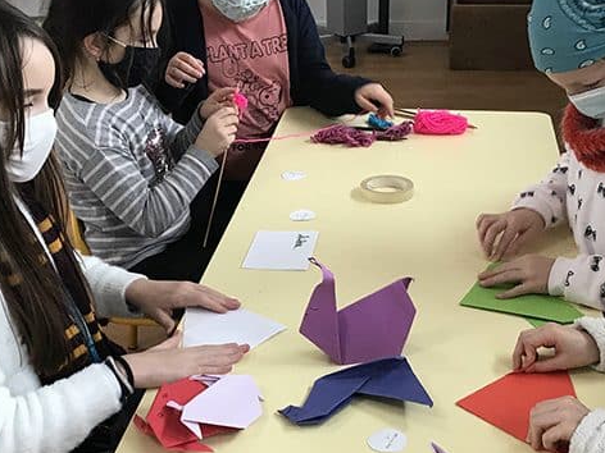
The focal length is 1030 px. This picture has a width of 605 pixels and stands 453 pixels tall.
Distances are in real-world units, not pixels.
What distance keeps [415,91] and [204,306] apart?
309cm

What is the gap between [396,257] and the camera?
5.28 ft

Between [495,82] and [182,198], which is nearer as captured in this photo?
[182,198]

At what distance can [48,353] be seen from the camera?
1.37 meters

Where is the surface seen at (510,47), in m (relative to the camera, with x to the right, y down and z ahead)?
(0.93, -0.80, 4.64)

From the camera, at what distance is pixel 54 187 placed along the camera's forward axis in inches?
59.0

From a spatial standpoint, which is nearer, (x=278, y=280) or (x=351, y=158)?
(x=278, y=280)

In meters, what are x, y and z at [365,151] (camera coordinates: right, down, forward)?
(0.13, -0.15, 2.06)

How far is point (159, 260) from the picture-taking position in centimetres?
212

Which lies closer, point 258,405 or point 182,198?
point 258,405

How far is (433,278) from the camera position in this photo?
155cm

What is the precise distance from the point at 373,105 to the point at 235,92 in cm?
30

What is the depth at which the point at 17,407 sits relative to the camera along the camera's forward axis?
1.22 meters

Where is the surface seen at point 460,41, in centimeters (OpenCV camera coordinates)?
(71, -83, 466)

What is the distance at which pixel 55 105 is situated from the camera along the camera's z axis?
1512 mm

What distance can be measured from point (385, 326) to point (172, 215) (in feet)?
2.63

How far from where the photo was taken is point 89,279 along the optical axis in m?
1.67

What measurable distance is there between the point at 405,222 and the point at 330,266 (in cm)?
21

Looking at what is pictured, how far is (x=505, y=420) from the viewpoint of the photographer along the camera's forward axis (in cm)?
120

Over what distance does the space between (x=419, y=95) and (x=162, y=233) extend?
2.47 meters

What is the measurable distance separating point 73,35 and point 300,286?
2.27ft

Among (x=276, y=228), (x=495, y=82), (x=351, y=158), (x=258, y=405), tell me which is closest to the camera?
(x=258, y=405)

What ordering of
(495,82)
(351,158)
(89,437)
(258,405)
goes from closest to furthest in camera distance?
1. (258,405)
2. (89,437)
3. (351,158)
4. (495,82)
